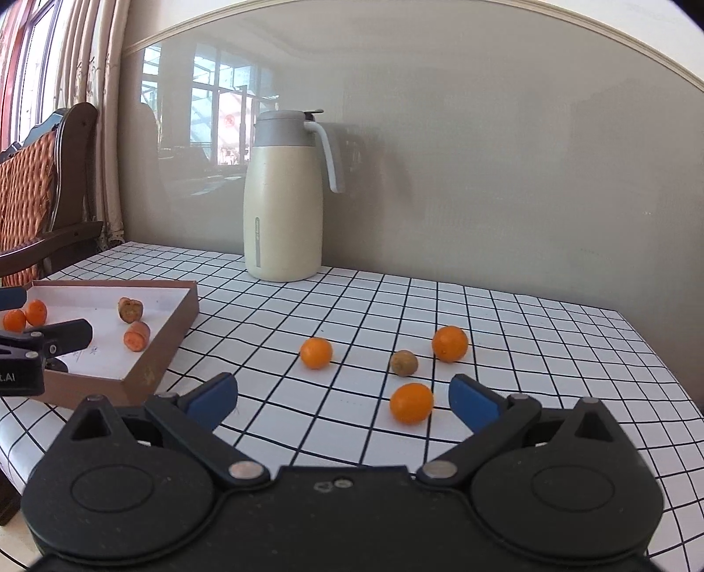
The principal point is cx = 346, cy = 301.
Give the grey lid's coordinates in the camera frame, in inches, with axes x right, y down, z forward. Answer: (-3.8, -9.7, 17.3)
